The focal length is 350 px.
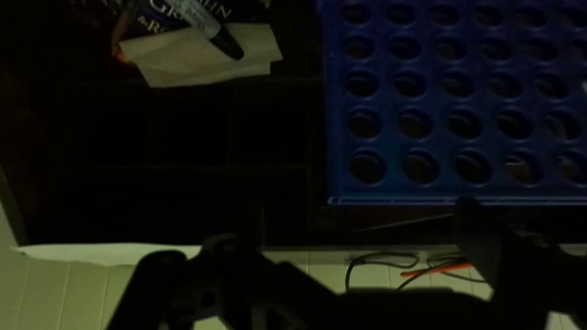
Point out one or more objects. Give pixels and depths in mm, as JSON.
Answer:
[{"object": "marker", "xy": [200, 19], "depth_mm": 365}]

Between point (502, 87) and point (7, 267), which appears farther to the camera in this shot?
point (7, 267)

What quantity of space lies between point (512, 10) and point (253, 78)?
1.184 ft

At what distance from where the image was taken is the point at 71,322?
74.6 cm

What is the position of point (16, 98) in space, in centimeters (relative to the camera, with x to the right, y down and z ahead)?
(-36.0, -8.7, 46.2)

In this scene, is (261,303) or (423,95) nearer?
(261,303)

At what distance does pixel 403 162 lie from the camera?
24.4 centimetres

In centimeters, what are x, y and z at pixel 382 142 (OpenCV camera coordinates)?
(6.2, -1.6, 24.6)

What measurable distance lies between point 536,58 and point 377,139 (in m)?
0.151

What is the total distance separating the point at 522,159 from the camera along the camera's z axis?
0.812 feet

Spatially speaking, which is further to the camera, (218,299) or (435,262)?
(435,262)

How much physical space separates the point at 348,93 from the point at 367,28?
0.063 m

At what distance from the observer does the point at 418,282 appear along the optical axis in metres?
0.703

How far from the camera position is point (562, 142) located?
0.812 ft

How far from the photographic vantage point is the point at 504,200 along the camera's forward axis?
23.3 centimetres

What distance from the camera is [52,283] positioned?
0.775m

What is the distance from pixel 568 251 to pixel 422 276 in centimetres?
27.9

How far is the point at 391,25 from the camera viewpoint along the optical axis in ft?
0.930
